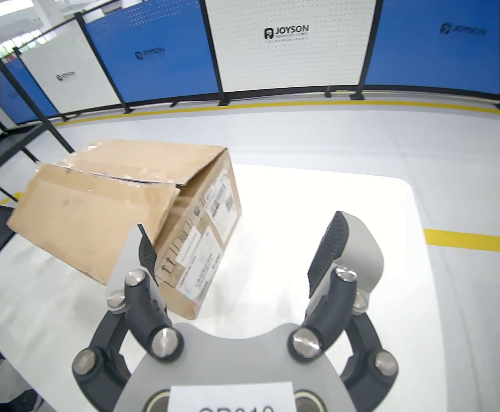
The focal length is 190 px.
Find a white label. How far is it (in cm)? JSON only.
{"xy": [200, 269], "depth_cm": 29.3}
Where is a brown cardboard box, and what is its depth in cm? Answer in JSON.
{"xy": [80, 206], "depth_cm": 24.6}
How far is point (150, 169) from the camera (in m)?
0.271
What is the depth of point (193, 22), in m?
1.753
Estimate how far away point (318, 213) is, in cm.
39.1
